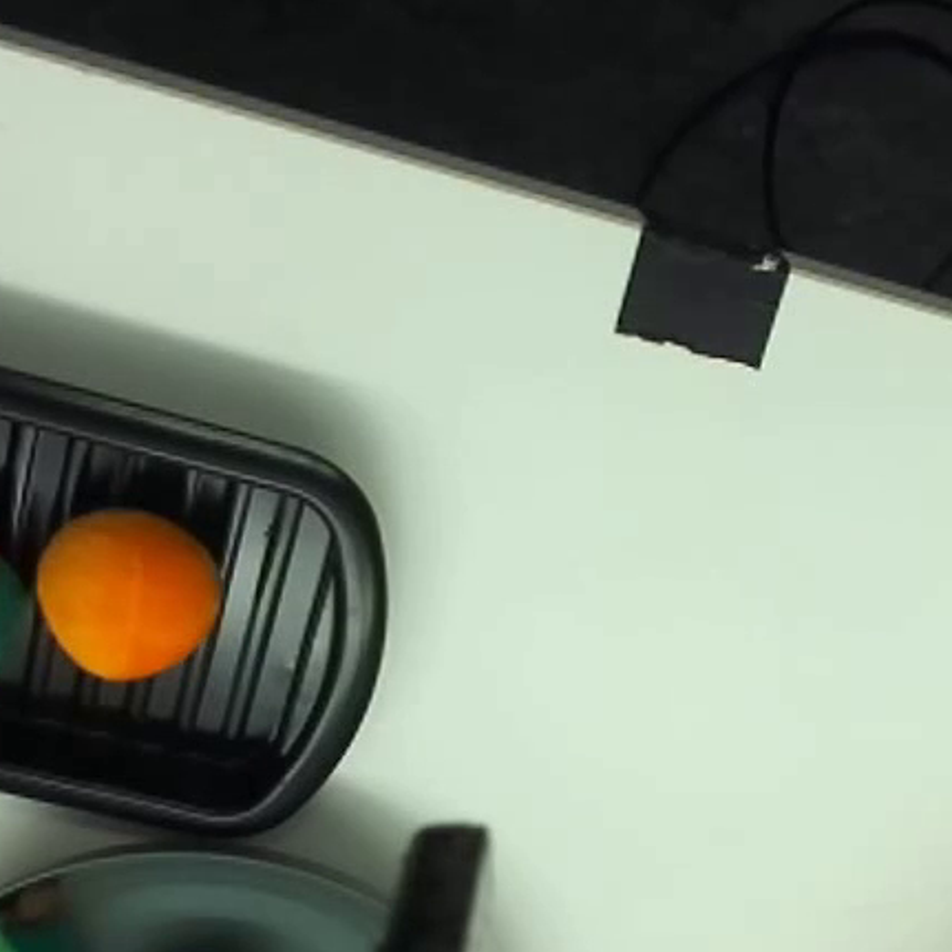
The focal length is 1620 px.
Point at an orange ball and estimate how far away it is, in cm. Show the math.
Position in the image: (127, 577)
Endpoints: (62, 529), (189, 655)
Apparent span = √((189 - 62)² + (655 - 529)²) = 179 px
Real span ≈ 5.7 cm
Distance from the camera = focal length · real span / apparent span = 1620 · 5.7 / 179 = 51.6 cm
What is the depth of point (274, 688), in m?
0.581
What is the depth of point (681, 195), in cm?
139.6
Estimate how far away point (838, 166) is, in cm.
139.6
